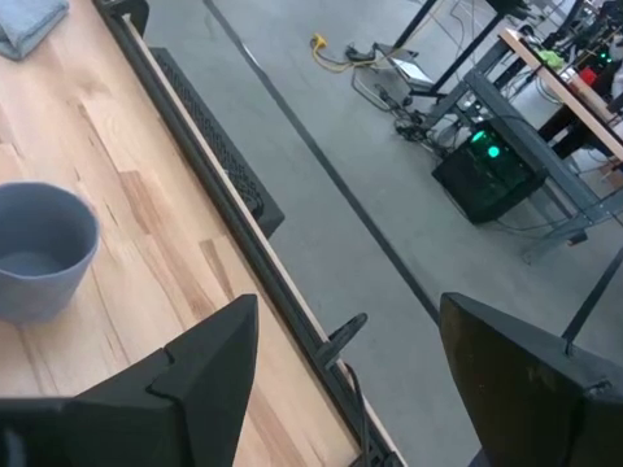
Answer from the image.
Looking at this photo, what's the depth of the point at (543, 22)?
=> 2.63 metres, roughly.
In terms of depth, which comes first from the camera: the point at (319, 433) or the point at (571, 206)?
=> The nearer one is the point at (319, 433).
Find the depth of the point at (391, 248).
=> Somewhere near 2.08 metres.
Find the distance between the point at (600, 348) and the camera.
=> The depth is 2.59 metres.
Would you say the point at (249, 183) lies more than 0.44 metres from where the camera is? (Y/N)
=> Y
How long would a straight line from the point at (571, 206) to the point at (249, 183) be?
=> About 2.59 metres apart.
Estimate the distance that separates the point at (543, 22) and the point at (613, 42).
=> That's roughly 0.41 metres.
